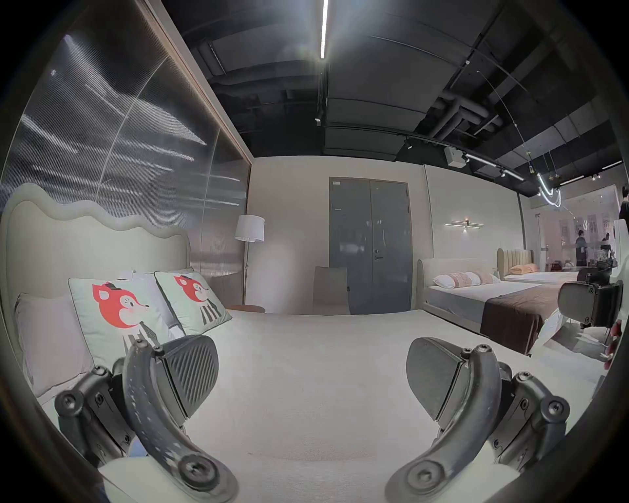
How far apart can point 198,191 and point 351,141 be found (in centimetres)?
234.2

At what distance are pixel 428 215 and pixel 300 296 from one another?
2.68 m

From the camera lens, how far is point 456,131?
2.74m

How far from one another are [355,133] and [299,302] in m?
2.73

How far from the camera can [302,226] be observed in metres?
2.92

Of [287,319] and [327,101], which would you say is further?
[327,101]

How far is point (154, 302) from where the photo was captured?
2.326 feet

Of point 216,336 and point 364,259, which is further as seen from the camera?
point 364,259

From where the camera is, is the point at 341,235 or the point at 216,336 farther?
the point at 341,235

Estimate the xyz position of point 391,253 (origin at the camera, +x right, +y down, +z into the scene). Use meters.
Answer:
(1.276, 0.046, 2.933)

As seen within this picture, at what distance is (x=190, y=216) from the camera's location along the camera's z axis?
149.5cm

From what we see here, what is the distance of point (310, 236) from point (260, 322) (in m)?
1.97

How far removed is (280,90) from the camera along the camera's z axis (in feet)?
7.66

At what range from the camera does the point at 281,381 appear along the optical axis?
0.50 metres

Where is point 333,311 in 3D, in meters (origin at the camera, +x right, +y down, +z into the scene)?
(0.180, 0.582, 1.719)

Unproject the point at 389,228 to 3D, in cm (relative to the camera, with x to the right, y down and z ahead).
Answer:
(125.0, -38.8, 295.6)

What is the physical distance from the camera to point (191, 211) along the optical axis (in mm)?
1504

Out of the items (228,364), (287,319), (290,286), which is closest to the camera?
(228,364)

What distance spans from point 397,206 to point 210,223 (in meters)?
2.86

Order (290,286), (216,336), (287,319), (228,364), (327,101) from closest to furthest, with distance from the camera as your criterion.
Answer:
(228,364) → (216,336) → (287,319) → (327,101) → (290,286)

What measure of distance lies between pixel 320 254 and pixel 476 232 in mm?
3299

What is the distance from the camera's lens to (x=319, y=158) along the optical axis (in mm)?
3009

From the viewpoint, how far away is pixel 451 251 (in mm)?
2888
